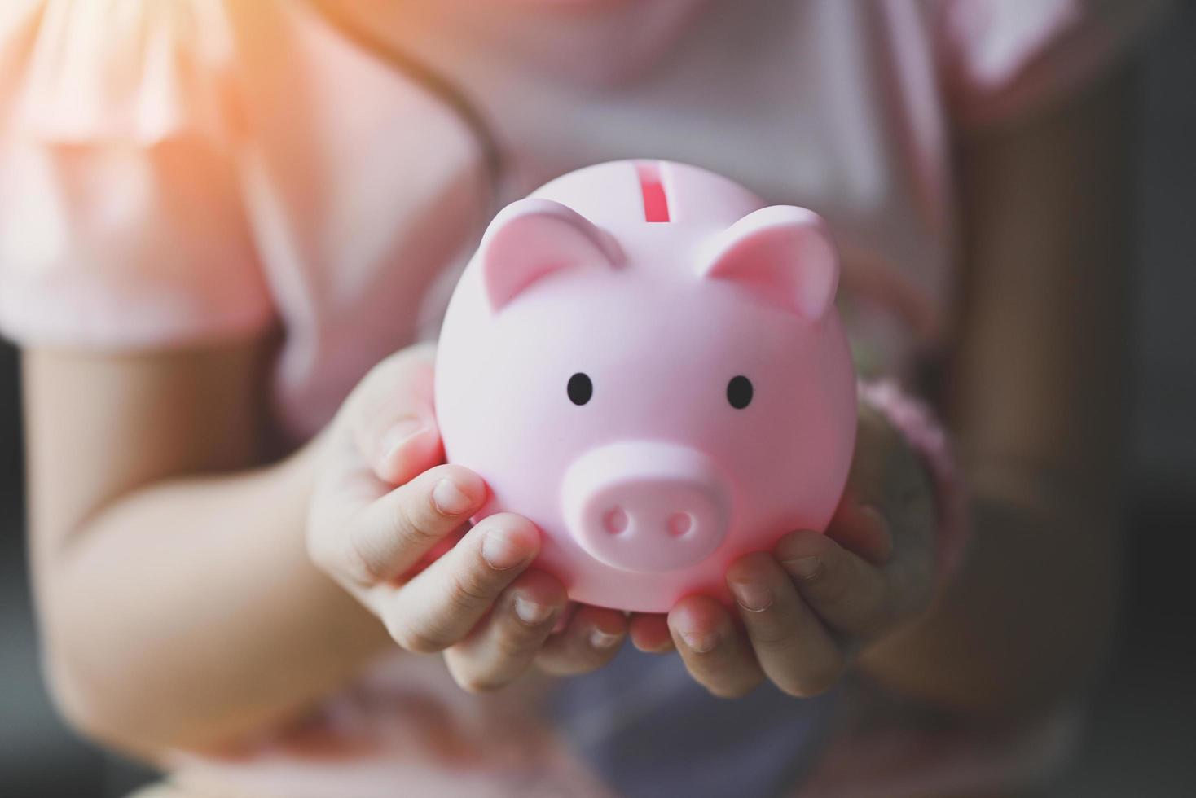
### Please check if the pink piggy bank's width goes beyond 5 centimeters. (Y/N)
Y.

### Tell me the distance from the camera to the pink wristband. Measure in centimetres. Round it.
47 centimeters.

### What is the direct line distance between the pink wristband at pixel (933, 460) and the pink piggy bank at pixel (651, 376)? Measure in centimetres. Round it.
13 centimeters.

